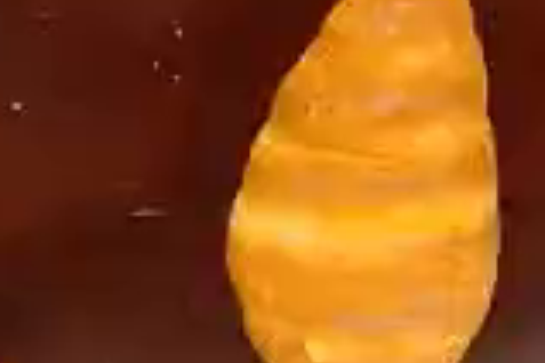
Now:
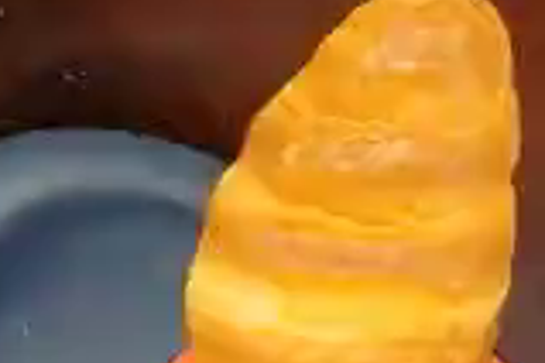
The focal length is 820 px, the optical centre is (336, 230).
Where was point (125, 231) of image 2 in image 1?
out of view
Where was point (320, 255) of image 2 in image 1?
moved
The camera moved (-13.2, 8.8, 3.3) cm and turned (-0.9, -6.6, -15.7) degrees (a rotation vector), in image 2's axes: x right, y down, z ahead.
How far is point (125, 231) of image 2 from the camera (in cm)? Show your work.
Same point in image 1: out of view, so can't triangulate
Depth by eye ~ 30.8 cm
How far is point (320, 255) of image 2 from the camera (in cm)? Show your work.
Same point in image 1: it moved, so can't triangulate
Depth by eye ~ 14.0 cm
